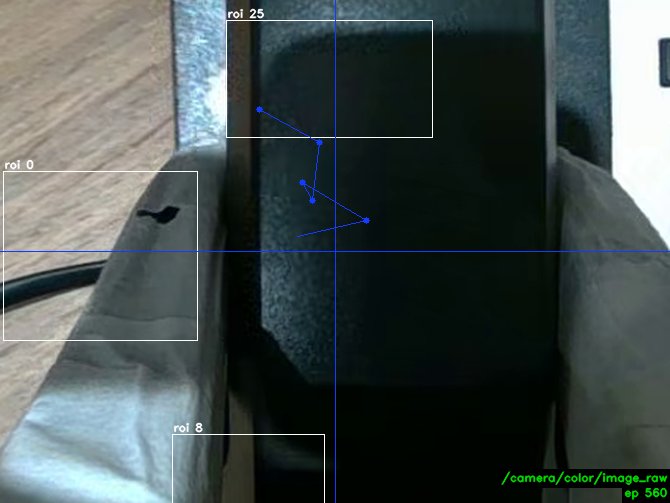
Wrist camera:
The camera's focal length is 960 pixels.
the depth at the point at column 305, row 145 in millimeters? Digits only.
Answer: 94
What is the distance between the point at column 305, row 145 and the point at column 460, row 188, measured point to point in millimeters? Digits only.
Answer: 16
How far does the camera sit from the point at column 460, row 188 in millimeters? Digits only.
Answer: 94
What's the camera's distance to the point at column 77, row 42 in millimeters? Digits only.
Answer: 192
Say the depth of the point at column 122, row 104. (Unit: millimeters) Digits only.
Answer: 192
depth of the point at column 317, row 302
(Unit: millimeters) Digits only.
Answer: 92
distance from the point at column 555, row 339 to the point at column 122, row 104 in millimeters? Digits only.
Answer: 124
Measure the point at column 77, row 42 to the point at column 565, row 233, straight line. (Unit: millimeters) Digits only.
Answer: 129
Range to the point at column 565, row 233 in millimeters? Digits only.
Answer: 96
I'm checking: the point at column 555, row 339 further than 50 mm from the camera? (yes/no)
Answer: Yes.
